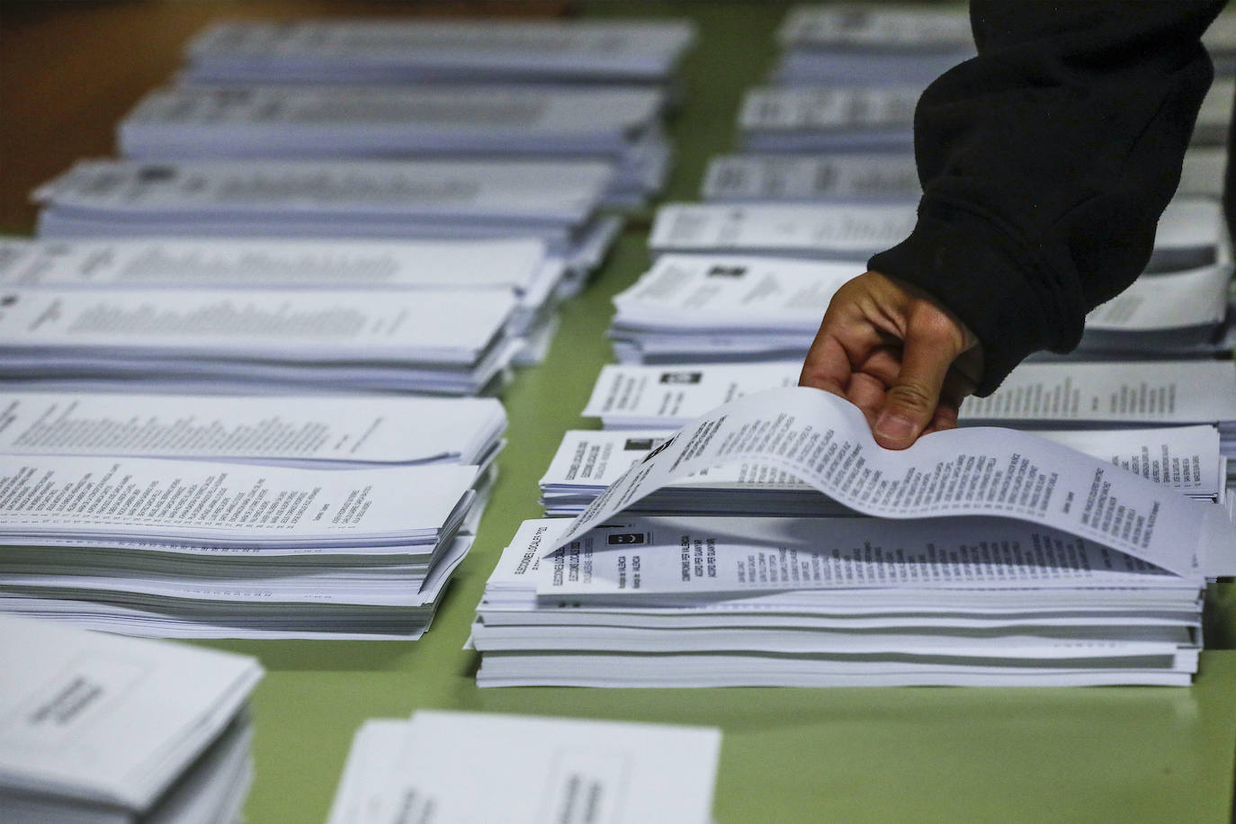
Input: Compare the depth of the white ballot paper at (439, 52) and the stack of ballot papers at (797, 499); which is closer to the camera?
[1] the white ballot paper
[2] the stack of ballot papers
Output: [2]
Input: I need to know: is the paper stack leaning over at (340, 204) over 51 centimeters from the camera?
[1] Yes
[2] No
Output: [1]
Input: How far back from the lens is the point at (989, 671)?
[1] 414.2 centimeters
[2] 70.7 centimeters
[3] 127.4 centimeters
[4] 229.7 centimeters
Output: [2]
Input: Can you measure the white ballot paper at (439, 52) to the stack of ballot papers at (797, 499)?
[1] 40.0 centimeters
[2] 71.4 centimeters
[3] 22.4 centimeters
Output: [2]
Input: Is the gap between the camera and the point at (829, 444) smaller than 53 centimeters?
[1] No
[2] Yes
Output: [1]
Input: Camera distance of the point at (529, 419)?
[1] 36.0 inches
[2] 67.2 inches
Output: [1]
